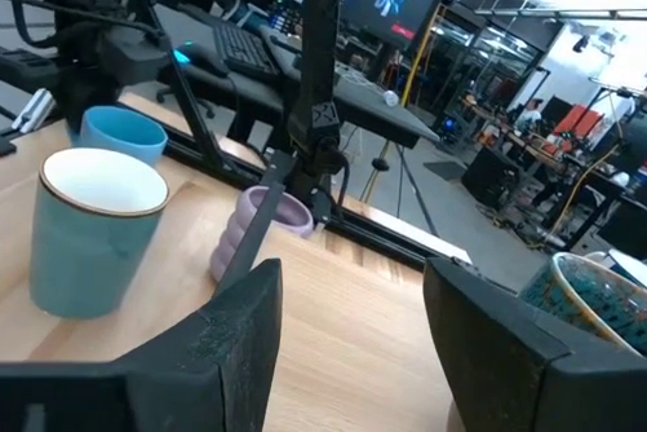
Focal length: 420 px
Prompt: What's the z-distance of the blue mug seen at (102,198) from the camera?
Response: Roughly 30.4cm from the viewpoint.

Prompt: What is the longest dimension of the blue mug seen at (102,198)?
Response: Looks like 14.2cm.

